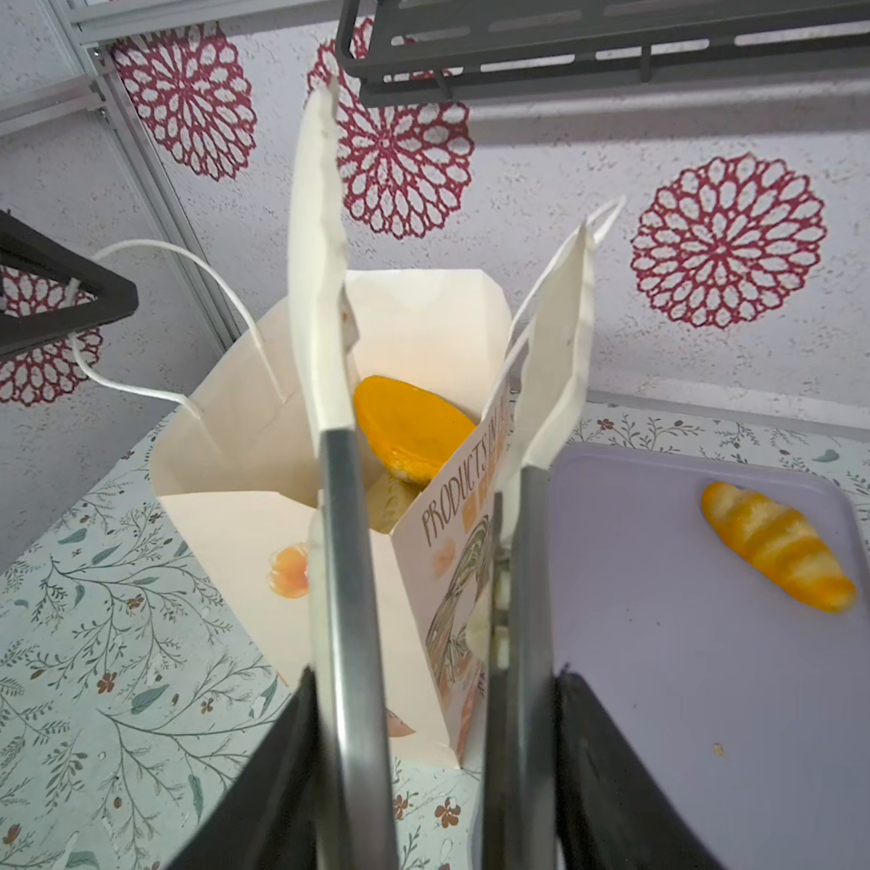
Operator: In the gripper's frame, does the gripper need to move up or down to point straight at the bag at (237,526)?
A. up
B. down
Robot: B
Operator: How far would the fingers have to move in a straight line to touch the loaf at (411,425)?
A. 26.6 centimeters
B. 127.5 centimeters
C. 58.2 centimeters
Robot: A
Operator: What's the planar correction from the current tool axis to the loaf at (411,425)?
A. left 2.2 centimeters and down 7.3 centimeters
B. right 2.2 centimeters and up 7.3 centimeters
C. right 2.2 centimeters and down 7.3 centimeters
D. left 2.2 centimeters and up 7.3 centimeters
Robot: A
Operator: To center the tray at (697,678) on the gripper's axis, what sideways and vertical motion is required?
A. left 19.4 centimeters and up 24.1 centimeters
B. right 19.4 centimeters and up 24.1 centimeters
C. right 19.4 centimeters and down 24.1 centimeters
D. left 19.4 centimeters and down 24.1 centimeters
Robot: C
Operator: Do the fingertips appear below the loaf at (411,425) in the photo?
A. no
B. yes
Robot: B
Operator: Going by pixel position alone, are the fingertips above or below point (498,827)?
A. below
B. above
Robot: B
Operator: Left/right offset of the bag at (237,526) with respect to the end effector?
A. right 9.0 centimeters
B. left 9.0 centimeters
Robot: B
